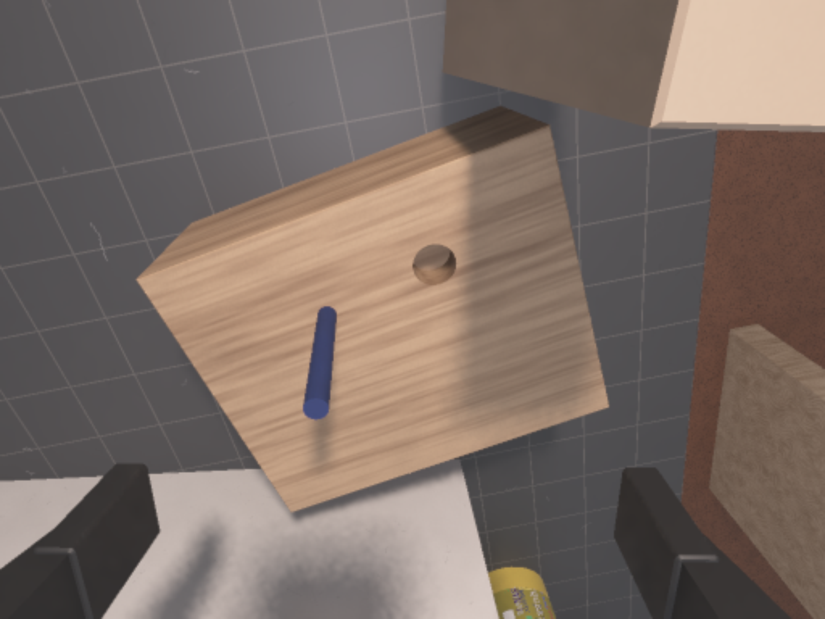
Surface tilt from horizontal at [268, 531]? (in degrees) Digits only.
90
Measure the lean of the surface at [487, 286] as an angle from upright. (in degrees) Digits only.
90
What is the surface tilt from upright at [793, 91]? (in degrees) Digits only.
90
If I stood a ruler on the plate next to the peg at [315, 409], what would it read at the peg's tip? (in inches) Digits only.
2
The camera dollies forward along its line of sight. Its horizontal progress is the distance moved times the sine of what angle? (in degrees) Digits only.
27
